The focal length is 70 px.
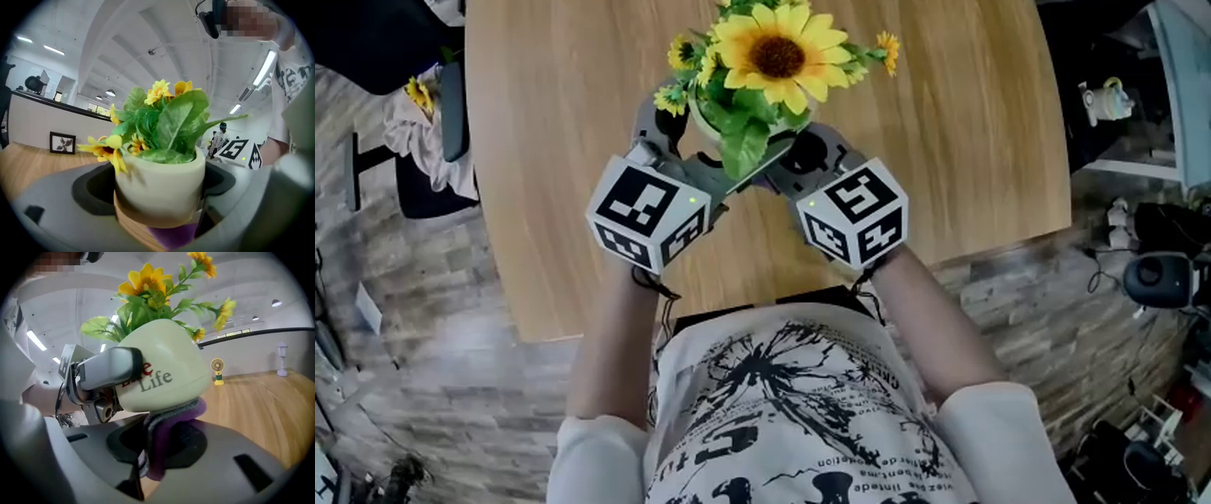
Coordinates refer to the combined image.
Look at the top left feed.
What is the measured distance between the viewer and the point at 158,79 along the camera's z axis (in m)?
3.566

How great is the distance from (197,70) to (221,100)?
2423 mm

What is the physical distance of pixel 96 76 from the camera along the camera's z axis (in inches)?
131.07

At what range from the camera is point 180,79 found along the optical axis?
2.989m

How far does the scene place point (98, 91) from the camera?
4.555m

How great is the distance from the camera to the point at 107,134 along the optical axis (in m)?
0.477

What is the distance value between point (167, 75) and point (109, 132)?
3.737 meters

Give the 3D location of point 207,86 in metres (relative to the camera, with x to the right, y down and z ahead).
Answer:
(2.158, -1.704, 2.696)

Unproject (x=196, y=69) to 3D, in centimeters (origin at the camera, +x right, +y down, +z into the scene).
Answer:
(155.0, -217.5, 233.1)

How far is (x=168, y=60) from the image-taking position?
2.289 metres

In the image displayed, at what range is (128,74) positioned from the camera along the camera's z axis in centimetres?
335.1

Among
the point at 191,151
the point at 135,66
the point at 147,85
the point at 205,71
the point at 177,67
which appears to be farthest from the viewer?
the point at 147,85

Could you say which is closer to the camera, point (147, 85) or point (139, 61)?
point (139, 61)

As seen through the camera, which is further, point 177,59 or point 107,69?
point 107,69

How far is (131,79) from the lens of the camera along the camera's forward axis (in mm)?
3738

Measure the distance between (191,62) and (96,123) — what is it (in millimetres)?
3267

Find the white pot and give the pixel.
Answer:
[162,180]

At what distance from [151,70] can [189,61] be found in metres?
1.783
